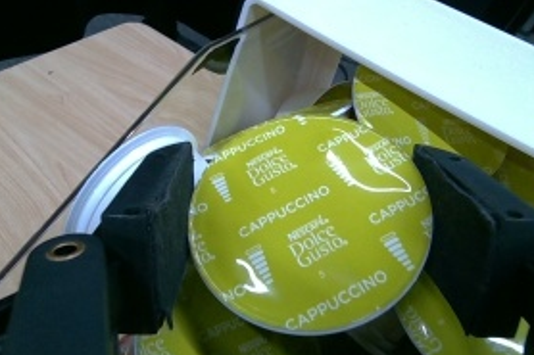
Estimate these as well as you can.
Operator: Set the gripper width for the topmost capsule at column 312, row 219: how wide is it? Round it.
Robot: About 5 cm across.
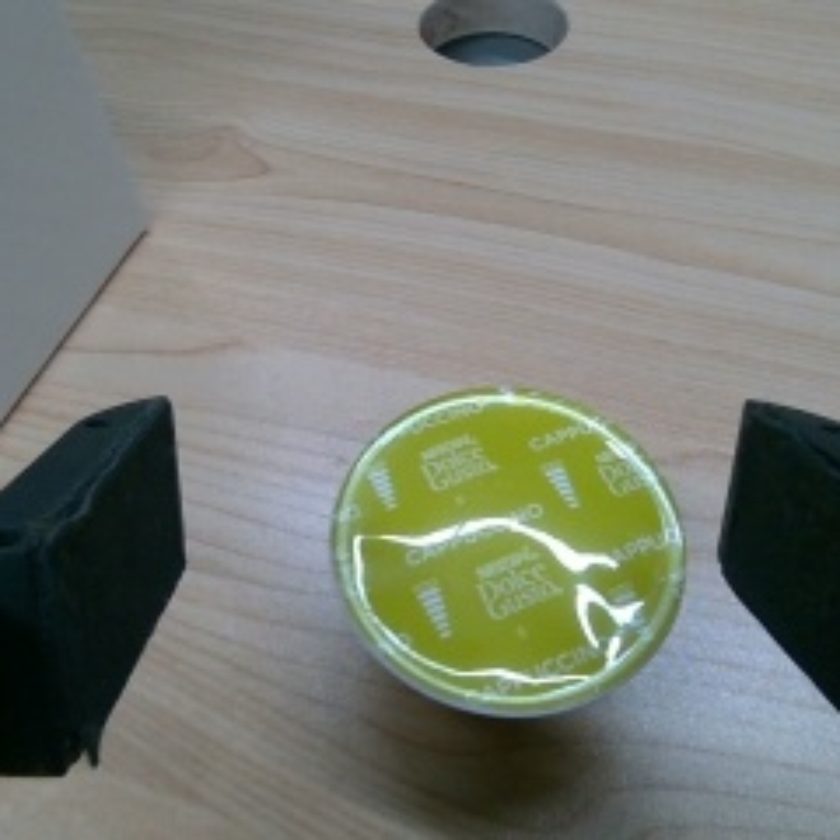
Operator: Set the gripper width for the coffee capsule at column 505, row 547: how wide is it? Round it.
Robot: About 5 cm across.
